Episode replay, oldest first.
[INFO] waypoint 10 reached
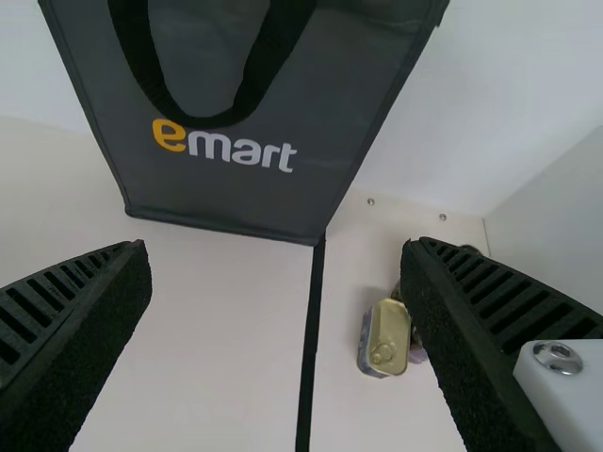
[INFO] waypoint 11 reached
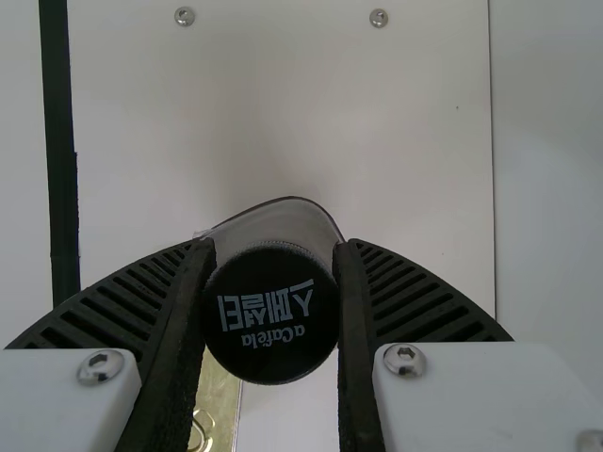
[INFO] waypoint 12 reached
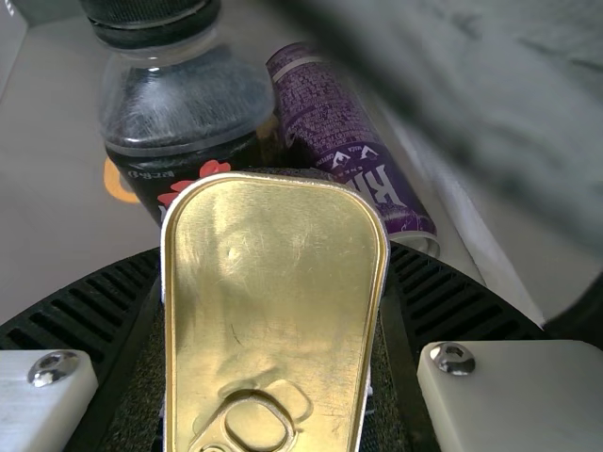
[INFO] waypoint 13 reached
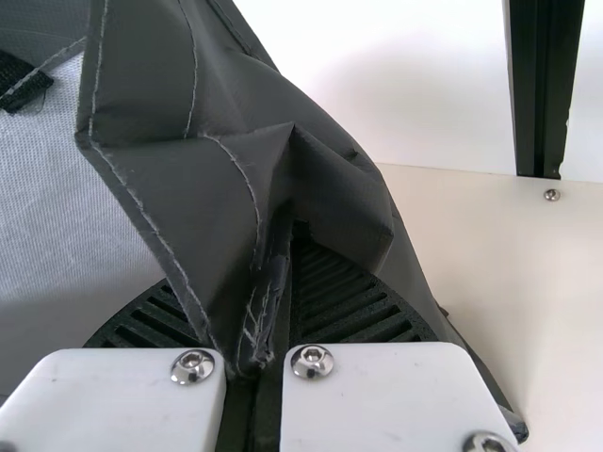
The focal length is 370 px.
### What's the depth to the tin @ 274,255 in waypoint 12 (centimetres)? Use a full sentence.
The estimated depth of the tin @ 274,255 in waypoint 12 from the camera is 9.5 cm.

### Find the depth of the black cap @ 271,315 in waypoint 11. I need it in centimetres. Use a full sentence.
The camera is separated from the black cap @ 271,315 in waypoint 11 by 9.3 cm.

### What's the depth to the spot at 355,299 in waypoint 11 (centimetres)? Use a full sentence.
The spot at 355,299 in waypoint 11 sits 8.7 cm from the camera.

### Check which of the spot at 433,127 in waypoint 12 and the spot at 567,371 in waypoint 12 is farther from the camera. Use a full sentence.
As for the spot at 433,127 in waypoint 12 and the spot at 567,371 in waypoint 12, the farther away is the spot at 433,127 in waypoint 12.

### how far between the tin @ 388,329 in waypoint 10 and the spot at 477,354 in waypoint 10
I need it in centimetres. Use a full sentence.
The spot at 477,354 in waypoint 10 lies at a distance from the tin @ 388,329 in waypoint 10 of about 45.2 cm.

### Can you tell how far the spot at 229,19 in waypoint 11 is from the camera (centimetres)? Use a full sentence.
The range from the camera to the spot at 229,19 in waypoint 11 is 25.9 cm.

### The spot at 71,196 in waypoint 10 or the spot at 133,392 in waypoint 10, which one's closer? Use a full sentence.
Between the spot at 133,392 in waypoint 10 and the spot at 71,196 in waypoint 10, the one that comes first in depth is the spot at 133,392 in waypoint 10.

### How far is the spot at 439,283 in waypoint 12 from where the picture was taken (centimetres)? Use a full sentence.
Seen from the camera, the spot at 439,283 in waypoint 12 lies at a depth of 9.3 cm.

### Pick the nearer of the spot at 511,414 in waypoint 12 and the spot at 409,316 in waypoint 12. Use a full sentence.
Weighing the spot at 511,414 in waypoint 12 against the spot at 409,316 in waypoint 12 for camera distance, the nearer is the spot at 511,414 in waypoint 12.

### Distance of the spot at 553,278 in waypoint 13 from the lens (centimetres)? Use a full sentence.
The distance from the camera to the spot at 553,278 in waypoint 13 comes out to 34.4 cm.

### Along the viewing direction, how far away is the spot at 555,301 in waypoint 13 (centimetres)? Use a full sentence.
The scene depth at the spot at 555,301 in waypoint 13 is 33.6 cm.

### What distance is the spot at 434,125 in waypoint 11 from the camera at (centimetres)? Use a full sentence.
The spot at 434,125 in waypoint 11 lies at roughly 27.1 cm from the camera.

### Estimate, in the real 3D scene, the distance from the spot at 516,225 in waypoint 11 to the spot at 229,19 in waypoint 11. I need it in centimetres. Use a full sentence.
The distance of the spot at 516,225 in waypoint 11 from the spot at 229,19 in waypoint 11 is about 24.5 cm.

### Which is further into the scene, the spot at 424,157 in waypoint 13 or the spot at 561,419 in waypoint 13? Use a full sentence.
Of the spot at 424,157 in waypoint 13 and the spot at 561,419 in waypoint 13, the one sitting further away is the spot at 424,157 in waypoint 13.

